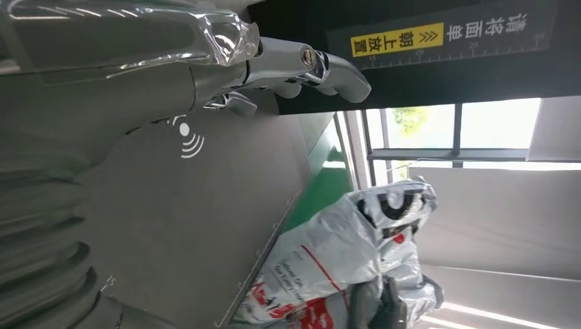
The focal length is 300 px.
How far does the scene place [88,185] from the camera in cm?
20.3

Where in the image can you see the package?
(343, 246)
